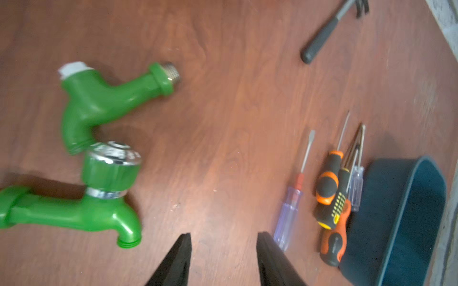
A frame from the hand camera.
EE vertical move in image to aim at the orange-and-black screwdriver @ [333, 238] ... down
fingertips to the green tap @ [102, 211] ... 10.5 centimetres
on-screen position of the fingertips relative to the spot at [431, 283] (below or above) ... above
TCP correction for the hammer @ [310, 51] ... right 11.9 centimetres / up 9.6 centimetres
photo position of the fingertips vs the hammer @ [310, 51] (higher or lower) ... lower
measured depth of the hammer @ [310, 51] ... 22.6 centimetres
